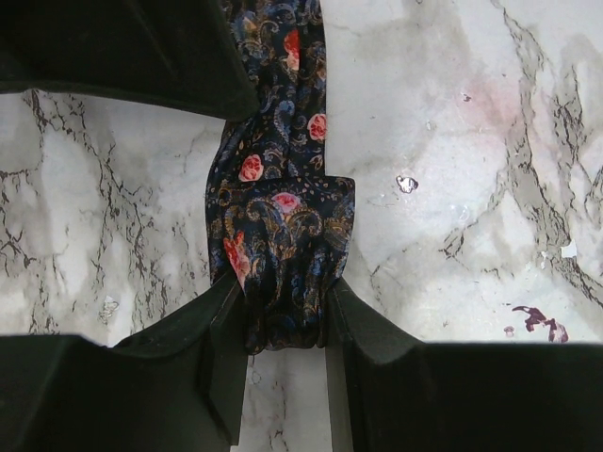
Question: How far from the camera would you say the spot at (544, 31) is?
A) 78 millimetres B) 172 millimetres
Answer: B) 172 millimetres

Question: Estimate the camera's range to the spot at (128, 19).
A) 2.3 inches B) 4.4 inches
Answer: B) 4.4 inches

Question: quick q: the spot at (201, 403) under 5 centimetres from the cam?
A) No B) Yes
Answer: A) No

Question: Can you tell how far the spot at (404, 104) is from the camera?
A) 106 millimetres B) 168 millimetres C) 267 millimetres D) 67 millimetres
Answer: B) 168 millimetres

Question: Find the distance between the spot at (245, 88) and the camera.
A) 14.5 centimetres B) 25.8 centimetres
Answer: A) 14.5 centimetres

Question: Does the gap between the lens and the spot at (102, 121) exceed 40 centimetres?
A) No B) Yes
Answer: A) No

